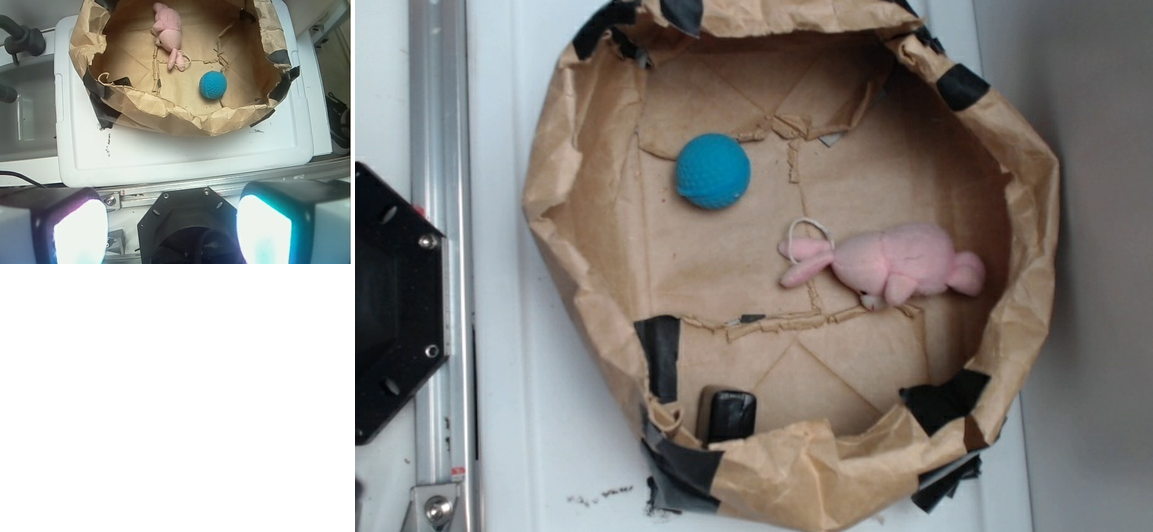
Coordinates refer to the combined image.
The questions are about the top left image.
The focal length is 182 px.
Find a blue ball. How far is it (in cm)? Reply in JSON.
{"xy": [212, 85], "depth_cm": 26.3}
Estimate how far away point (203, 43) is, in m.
0.30
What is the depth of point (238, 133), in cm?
28.8
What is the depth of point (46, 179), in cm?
29.7
